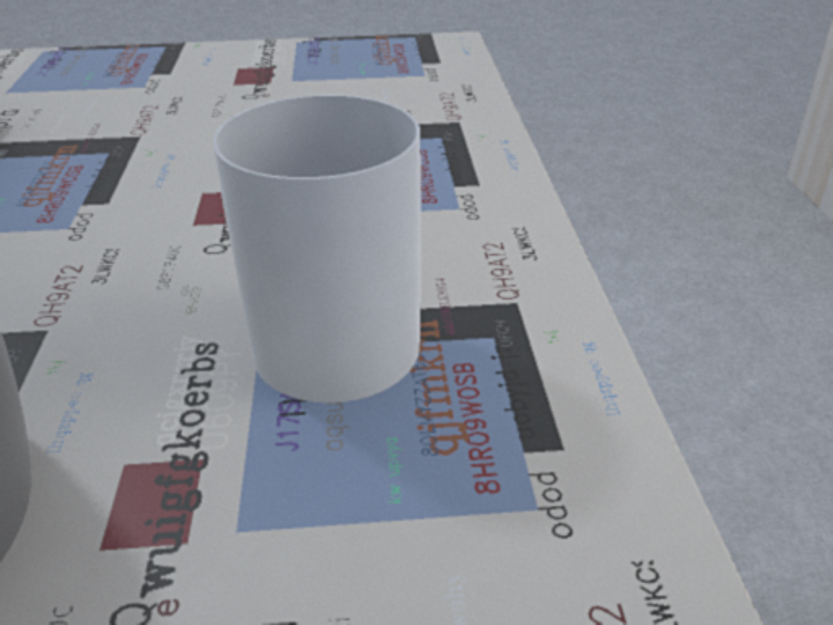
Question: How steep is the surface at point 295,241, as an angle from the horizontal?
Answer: About 90 degrees.

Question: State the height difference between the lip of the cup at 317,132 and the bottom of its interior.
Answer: About 11.7 centimeters.

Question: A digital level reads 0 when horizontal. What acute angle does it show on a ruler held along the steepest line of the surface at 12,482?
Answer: About 82 degrees.

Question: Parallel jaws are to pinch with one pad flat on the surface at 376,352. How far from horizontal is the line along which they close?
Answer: About 1 degree.

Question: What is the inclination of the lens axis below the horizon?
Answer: About 36 degrees.

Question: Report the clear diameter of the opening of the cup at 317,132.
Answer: About 8.7 centimeters.

